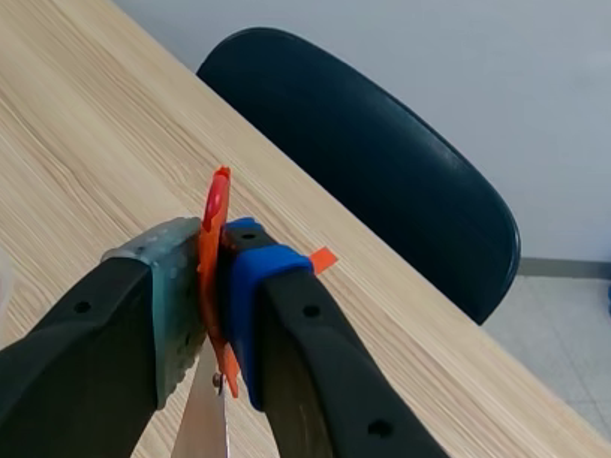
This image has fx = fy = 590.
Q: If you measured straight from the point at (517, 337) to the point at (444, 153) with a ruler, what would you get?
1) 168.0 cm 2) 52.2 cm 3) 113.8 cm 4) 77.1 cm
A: 3)
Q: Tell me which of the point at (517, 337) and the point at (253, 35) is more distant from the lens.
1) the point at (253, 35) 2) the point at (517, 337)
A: 2)
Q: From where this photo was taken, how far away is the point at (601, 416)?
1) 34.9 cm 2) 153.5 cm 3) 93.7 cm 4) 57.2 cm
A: 2)
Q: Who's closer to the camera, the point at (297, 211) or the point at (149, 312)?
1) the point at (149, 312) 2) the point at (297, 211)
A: 1)
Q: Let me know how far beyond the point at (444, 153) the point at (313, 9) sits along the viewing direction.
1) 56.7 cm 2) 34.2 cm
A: 2)
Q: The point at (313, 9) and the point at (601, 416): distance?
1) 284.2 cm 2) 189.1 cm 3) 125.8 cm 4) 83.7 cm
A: 3)
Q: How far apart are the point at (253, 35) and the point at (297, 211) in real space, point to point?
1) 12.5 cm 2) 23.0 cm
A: 2)
